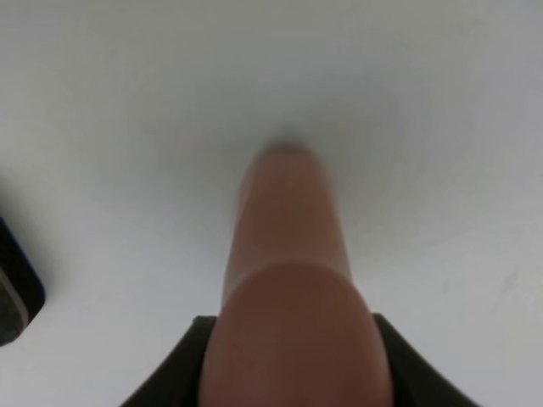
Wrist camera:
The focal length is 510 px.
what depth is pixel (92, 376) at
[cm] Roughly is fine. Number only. 16
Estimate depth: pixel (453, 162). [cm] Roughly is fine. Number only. 15
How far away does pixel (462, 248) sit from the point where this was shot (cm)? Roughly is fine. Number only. 16
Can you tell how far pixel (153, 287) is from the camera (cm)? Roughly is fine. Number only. 15
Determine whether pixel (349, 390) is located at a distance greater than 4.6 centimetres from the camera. yes
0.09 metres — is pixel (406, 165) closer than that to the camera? no
